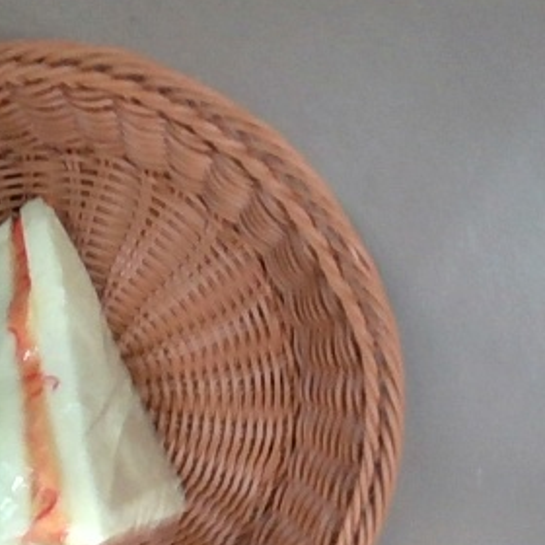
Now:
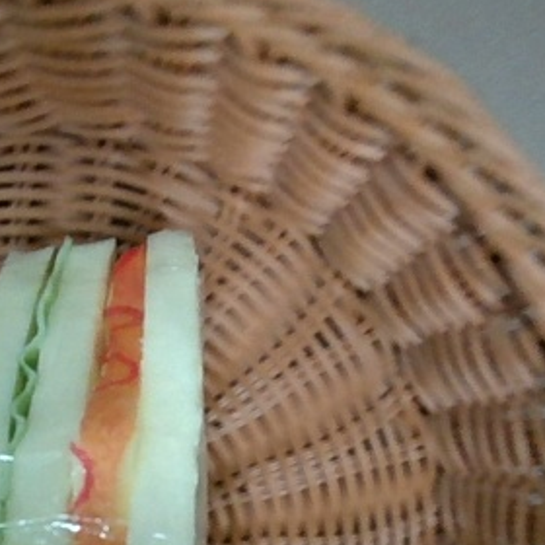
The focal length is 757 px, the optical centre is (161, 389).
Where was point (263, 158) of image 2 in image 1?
[65, 138]
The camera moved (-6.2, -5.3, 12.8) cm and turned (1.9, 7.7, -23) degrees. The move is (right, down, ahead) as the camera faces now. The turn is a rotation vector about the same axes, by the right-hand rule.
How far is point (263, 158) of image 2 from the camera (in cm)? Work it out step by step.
Match in image 1: (65, 138)
Lens distortion: small
Corrected for the turn = (65, 138) rotated by (-1.9, -7.7, 23) degrees = (66, 123)
Disparity in x = 66 - 263 = -197 px
Pixels from centre = 66 - 161 = -95 px
Depth = (focal length * move right - pixels from centre * move ahead) / disparity = (757 * (-6.2) - (-95) * 12.8) / (-197) = (-4693.4 - (-1216)) / (-197) = -3477.4 / (-197) = 17.7 cm
